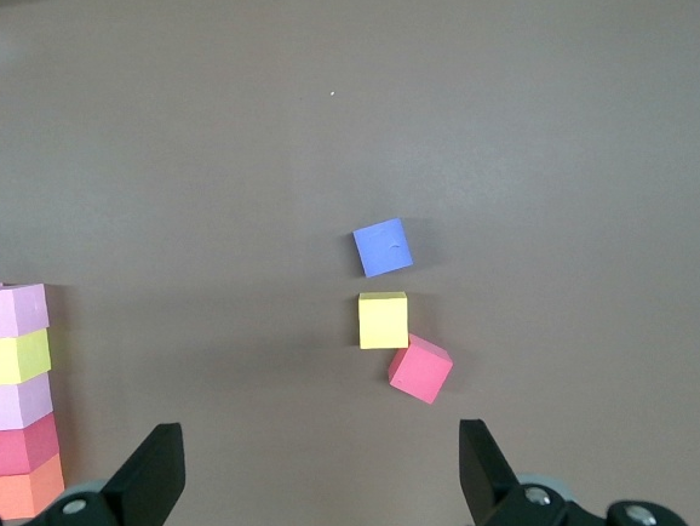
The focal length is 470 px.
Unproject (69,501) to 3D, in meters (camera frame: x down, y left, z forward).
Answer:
(0.053, 0.063, 0.105)

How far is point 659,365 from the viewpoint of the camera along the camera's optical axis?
619 mm

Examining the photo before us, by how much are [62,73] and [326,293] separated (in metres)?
0.468

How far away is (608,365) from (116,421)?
69.0cm

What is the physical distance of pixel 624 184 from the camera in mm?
601

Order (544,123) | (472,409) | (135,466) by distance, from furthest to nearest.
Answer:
(472,409) > (544,123) > (135,466)

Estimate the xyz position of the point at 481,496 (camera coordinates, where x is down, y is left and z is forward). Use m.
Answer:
(0.063, -0.036, 0.127)

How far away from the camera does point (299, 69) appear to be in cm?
61.3

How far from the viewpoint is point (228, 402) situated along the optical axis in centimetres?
66.0

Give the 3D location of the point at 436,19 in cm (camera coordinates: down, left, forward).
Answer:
(-31.3, -11.1, 59.6)

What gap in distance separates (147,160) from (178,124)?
66mm

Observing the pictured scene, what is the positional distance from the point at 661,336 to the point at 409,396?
1.130 ft

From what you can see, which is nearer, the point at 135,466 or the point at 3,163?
the point at 135,466

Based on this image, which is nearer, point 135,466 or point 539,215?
point 135,466

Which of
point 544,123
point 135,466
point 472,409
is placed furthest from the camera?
point 472,409

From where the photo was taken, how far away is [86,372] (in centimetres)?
67.0

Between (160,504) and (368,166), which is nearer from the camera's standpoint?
(160,504)

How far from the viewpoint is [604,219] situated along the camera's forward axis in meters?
0.606

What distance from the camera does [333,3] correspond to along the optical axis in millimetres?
601

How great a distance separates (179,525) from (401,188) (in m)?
0.579

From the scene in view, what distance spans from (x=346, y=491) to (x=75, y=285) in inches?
18.93

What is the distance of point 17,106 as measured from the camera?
2.100 feet

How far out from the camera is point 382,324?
0.581 metres
